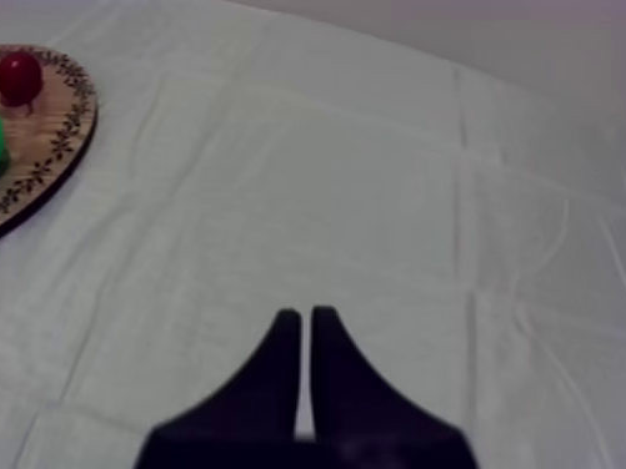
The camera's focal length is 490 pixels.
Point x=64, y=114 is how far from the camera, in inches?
15.1 in or so.

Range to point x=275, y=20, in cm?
Depth: 56.9 cm.

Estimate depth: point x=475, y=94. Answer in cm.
54.8 cm.

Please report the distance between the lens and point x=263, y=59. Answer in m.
That's 0.503 m.

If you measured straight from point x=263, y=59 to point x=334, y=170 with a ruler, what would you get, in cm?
I'd say 18.4 cm.

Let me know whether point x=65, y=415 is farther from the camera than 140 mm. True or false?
True

